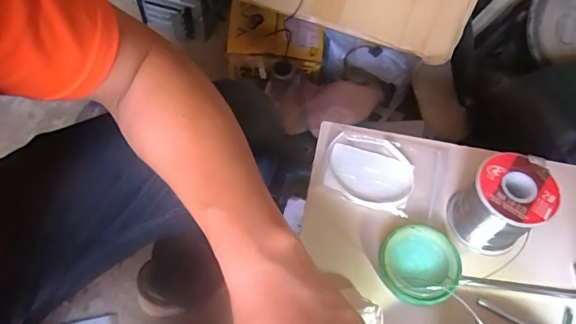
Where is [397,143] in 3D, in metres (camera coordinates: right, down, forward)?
(0.107, -0.018, 0.430)

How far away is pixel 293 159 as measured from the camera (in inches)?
29.22

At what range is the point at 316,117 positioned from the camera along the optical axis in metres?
0.765

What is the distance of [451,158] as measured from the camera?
42.9 centimetres

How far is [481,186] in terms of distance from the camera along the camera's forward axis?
0.342 metres

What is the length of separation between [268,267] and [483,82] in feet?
1.980

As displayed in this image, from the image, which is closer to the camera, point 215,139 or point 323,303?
point 323,303

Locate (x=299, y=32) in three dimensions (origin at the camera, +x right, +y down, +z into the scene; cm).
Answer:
(2.2, -26.0, 88.4)

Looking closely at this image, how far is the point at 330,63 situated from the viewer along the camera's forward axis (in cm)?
90.7

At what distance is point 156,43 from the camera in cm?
37.2

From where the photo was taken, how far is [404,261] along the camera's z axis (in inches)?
14.44

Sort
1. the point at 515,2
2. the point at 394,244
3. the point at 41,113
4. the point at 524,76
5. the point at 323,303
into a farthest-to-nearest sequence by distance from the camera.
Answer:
the point at 41,113 → the point at 515,2 → the point at 524,76 → the point at 394,244 → the point at 323,303

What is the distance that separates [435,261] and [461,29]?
0.415 metres

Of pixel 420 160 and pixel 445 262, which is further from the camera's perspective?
pixel 420 160

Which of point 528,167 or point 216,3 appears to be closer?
point 528,167

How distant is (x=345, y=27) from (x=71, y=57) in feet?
1.494

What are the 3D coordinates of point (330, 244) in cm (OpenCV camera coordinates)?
(3.7, 7.3, 38.9)

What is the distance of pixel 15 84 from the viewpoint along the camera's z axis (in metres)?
0.312

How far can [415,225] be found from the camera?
37.9 centimetres

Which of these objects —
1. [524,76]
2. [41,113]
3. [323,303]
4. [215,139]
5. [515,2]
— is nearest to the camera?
[323,303]

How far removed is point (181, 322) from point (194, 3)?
0.705m

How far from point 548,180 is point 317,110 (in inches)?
18.18

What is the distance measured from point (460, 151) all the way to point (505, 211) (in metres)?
0.117
